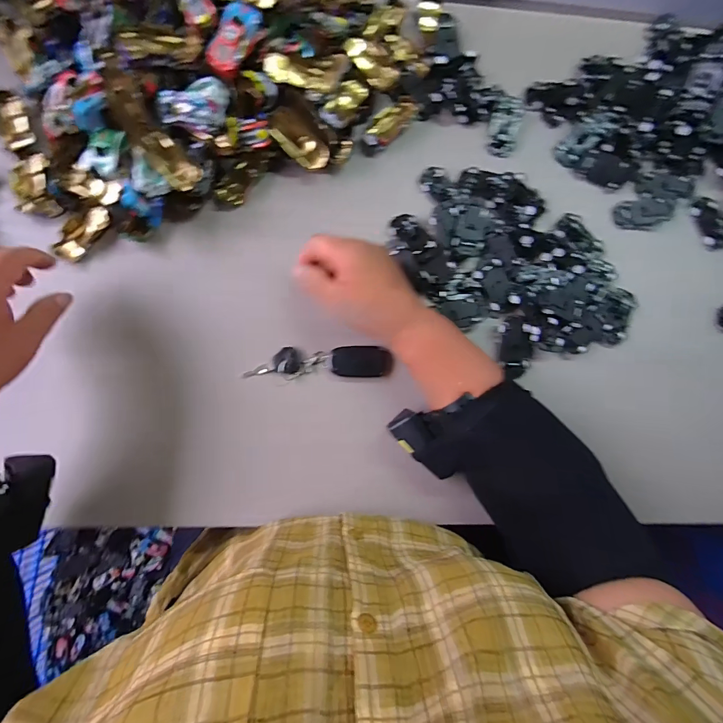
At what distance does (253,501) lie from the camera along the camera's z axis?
378mm

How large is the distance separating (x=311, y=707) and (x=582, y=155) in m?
0.566

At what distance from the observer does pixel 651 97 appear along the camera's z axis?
0.477 metres

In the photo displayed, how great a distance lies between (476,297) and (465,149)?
0.603 feet

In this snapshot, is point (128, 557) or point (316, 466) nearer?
point (316, 466)

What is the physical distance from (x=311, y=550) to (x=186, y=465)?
0.163 meters

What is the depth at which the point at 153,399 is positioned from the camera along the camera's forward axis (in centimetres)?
38.1

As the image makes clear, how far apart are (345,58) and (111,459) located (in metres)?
0.462

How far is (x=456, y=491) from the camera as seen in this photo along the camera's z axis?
0.382 meters

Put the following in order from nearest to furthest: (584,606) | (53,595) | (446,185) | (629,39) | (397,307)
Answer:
1. (584,606)
2. (397,307)
3. (446,185)
4. (629,39)
5. (53,595)

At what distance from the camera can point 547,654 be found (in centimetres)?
21.7

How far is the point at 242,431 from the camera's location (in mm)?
390

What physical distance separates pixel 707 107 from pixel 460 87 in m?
0.295

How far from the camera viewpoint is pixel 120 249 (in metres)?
0.401

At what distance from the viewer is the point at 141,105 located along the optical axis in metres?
0.364

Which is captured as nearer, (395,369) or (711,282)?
(395,369)

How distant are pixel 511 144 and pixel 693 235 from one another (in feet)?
0.807

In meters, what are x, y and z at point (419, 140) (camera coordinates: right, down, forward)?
(0.068, -0.257, 0.457)

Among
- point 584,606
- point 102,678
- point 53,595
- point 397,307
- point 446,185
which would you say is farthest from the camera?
point 53,595

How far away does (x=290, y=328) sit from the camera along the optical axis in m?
0.394

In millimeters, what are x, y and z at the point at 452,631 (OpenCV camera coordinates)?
(51, 153, 222)

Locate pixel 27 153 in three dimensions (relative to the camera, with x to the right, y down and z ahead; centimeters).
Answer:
(-34.2, -21.3, 40.3)

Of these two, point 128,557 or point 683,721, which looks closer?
point 683,721
